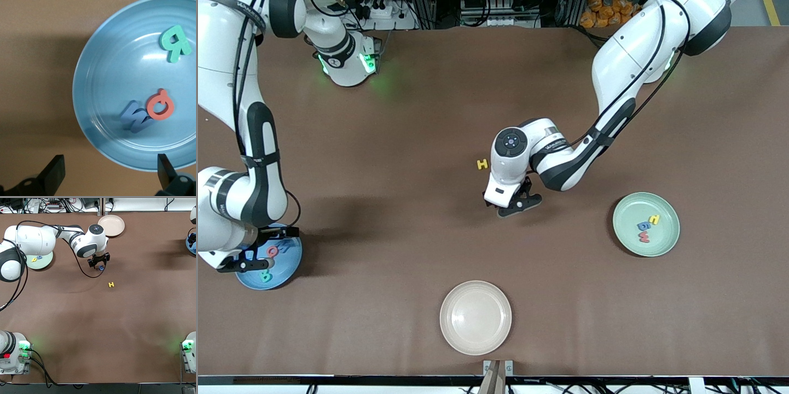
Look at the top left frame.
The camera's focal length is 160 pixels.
the blue plate at (100, 73) lateral displacement relative to the gripper - left 1.3 cm
gripper advance needed to reach the blue plate at (100, 73) - 2.3 cm
